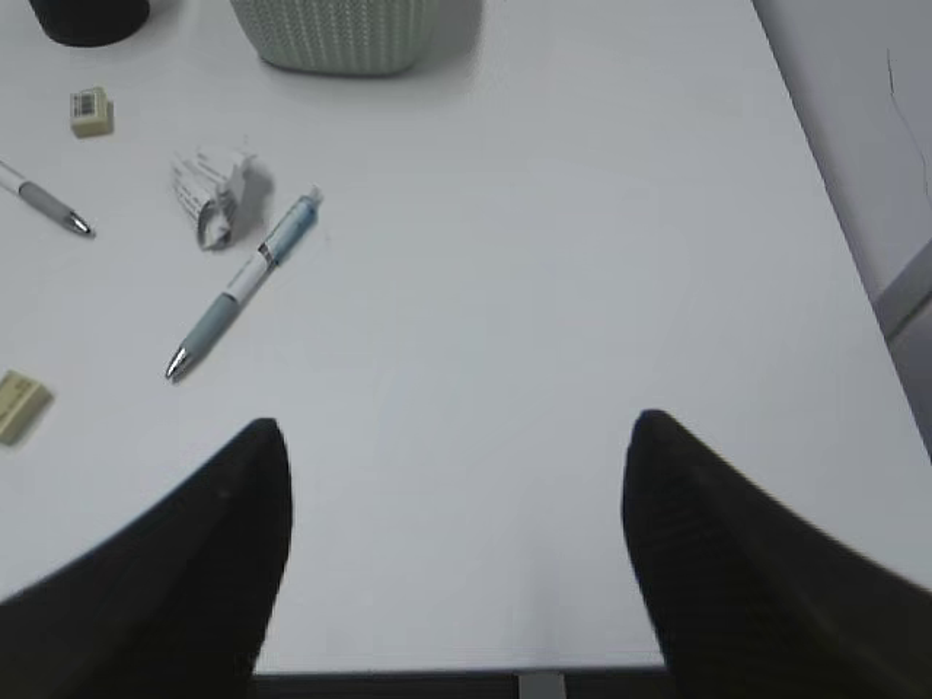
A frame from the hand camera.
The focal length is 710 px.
[request] Which vertical line of a 3x3 composition grid lies farther from the eraser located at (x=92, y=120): left or right? Answer in JSON.
[reply] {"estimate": "right"}
[request] If the gripper's shell got scuffed by the eraser, which side, right or left in the camera's view, would the scuff most likely be on? Answer in JSON.
[reply] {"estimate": "left"}
